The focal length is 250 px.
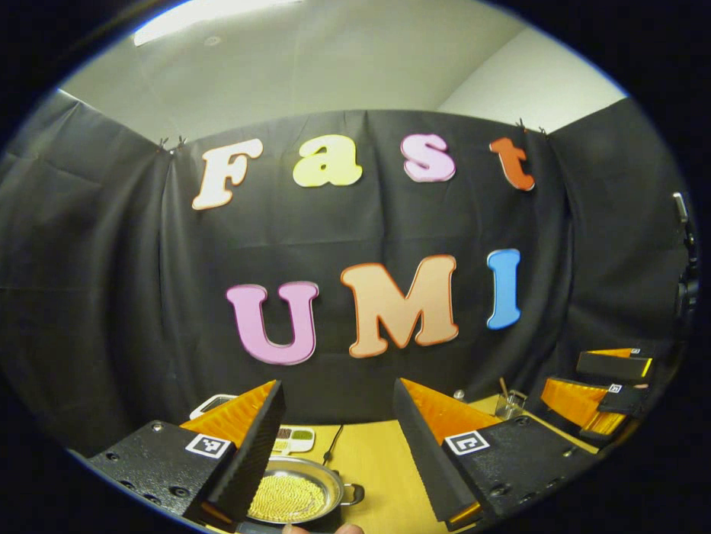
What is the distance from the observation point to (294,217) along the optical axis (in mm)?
714

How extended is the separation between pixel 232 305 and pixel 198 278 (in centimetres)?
17.1

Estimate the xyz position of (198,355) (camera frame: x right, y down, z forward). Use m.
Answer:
(-0.575, 0.371, 0.708)

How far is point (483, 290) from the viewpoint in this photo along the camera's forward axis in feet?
2.270

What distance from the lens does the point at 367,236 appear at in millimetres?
702

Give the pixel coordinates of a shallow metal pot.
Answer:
[295, 493]

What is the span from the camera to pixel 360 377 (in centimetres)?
69.7

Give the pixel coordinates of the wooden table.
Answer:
(382, 468)

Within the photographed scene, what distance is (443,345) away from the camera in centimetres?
69.4

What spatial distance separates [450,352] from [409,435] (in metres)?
0.701

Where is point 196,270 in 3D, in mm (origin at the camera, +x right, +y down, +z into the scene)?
(-551, 11, 715)

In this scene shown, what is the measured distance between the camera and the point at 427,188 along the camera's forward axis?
70.8 cm

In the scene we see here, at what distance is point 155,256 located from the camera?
0.712 m

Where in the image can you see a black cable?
[328, 453]

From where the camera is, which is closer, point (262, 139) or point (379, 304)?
point (379, 304)

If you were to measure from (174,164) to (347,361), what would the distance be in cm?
115.9

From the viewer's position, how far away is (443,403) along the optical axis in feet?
0.333

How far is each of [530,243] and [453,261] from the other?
330 mm

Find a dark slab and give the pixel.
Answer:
[318, 524]
